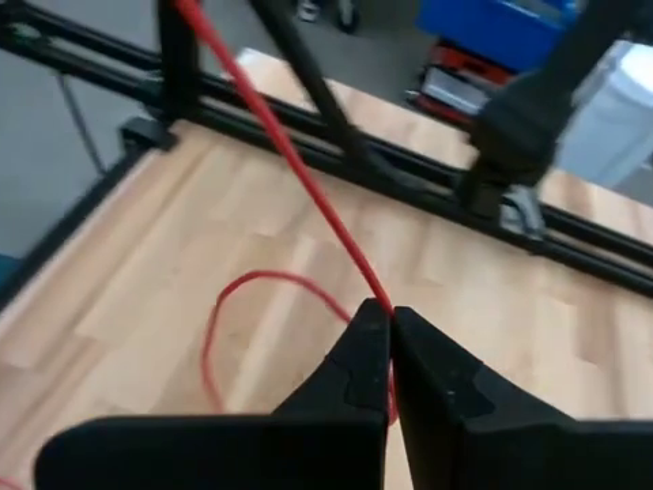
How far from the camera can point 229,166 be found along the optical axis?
0.485 metres

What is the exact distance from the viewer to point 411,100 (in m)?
1.939

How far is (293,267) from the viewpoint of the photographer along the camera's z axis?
0.426 meters

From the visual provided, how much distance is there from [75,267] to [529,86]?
0.432 meters

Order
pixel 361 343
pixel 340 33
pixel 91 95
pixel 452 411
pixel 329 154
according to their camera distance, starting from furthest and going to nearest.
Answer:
pixel 340 33, pixel 91 95, pixel 329 154, pixel 361 343, pixel 452 411

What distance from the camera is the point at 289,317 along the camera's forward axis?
15.50 inches

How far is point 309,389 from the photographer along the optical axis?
0.064m

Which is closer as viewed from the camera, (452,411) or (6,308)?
(452,411)

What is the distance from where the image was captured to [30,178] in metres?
1.321

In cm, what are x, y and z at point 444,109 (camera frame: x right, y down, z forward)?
(50.8, -58.2, 187.0)

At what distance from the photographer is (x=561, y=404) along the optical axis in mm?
398

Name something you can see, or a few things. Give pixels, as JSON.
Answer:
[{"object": "single strand", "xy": [351, 247]}]

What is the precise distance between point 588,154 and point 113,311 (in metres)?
1.619

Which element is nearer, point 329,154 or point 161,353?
point 161,353

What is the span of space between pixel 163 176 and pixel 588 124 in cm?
146.1

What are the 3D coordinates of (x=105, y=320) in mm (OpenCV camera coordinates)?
(-175, 60, 357)

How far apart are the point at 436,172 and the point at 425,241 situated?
9.7 centimetres

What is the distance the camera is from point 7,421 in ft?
0.995
